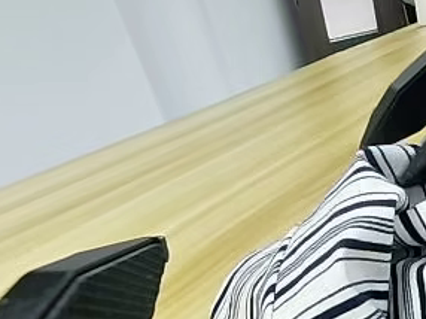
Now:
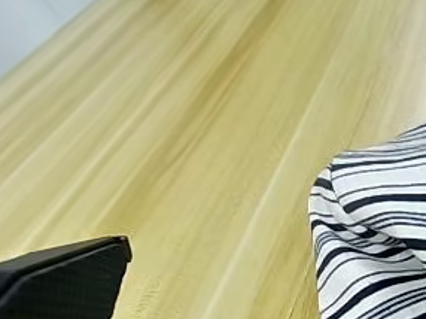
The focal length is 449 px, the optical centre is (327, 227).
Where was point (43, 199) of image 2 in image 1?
[202, 195]
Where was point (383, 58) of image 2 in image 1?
out of view
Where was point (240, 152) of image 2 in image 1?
hidden
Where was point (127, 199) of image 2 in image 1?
[271, 208]
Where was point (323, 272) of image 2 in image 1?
moved
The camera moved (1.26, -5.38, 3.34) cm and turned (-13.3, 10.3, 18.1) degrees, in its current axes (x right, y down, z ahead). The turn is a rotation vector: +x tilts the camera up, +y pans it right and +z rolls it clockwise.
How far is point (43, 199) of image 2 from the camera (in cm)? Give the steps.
Match in image 1: (202, 195)
Lens distortion: small
Corrected for the turn = (202, 195) rotated by (13.3, -10.3, -18.1) degrees = (82, 141)
Parallax in y = 141 - 199 = -58 px
Pixels from centre = 141 - 227 = -86 px
Depth = (focal length · move down - pixels from centre · move ahead) / parallax = (449 · (-5.38) - (-86) · 3.34) / (-58) = (-2415.62 - (-287.24)) / (-58) = -2128.38 / (-58) = 36.7 cm
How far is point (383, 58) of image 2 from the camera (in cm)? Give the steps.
Match in image 1: out of view, so can't triangulate
Estimated depth ≈ 31.2 cm
